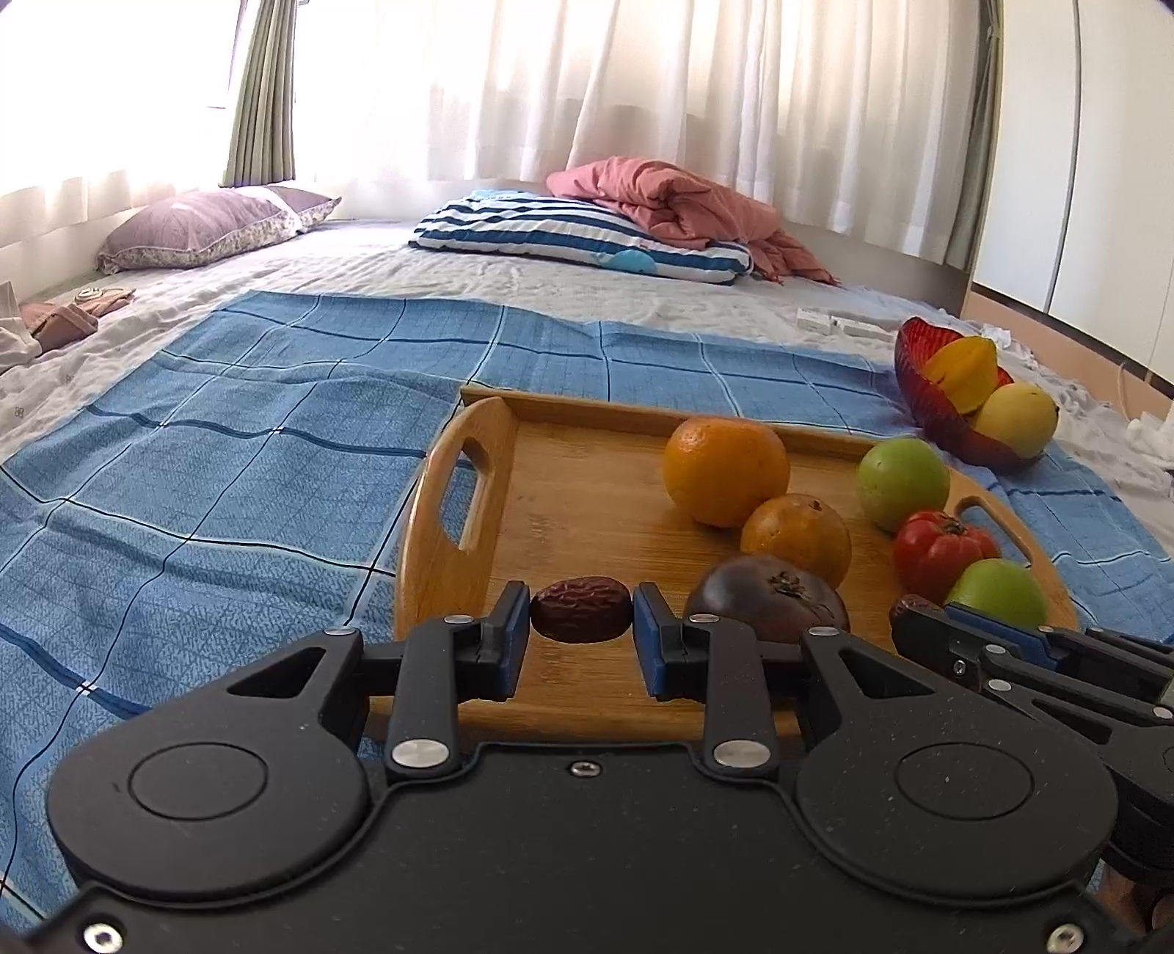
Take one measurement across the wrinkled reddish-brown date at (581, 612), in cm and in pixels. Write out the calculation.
Real size: about 1.8 cm
Opposite edges: (578, 577), (584, 643)
Size in the image = sqrt((584 - 578)^2 + (643 - 577)^2) = 66 px
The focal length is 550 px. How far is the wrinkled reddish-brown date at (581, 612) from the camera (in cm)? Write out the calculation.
Depth = focal length * real size / size in the image = 550 * 1.8 / 66 = 15.0 cm
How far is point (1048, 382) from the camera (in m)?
0.854
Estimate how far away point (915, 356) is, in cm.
52.6
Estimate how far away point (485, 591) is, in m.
0.232
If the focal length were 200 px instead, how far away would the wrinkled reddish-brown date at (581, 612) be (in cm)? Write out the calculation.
Depth = focal length * real size / size in the image = 200 * 1.8 / 66 = 5.5 cm
